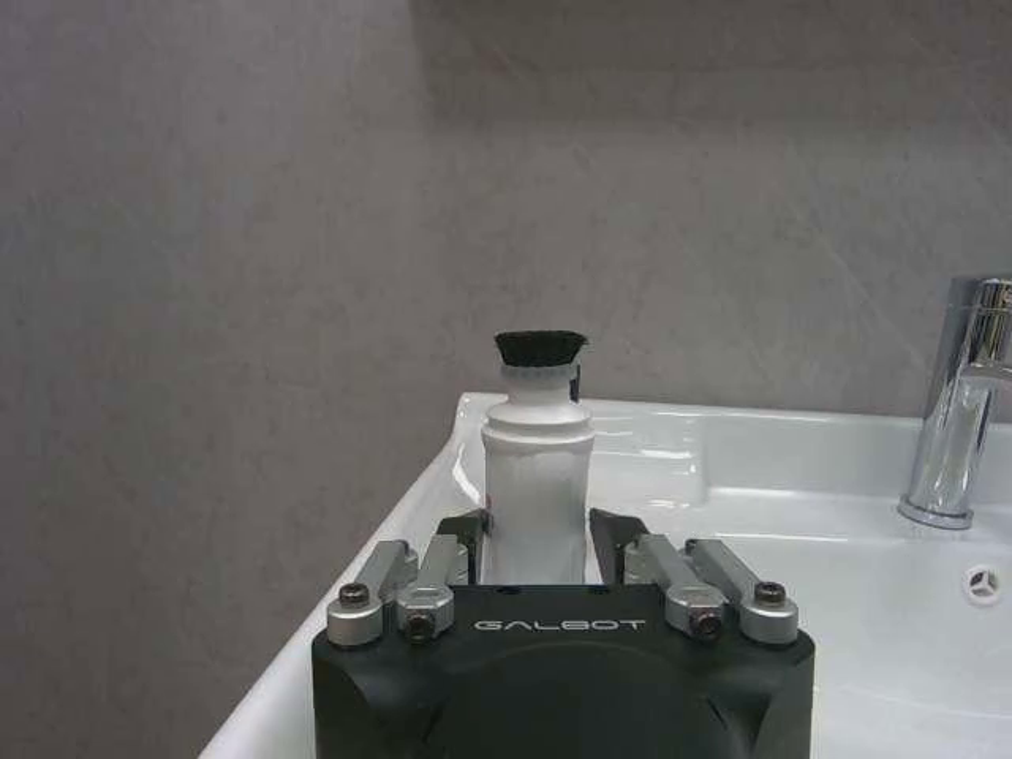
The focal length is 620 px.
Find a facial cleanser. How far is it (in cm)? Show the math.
Position in the image: (536, 476)
Edge pixels: (486, 457), (590, 457)
Size in the image = 590 - 486 = 104 px
True size: about 3.5 cm
Depth = focal length * true size / size in the image = 620 * 3.5 / 104 = 20.9 cm
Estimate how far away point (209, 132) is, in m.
0.59
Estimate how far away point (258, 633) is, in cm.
66.2
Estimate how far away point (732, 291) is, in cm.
55.4
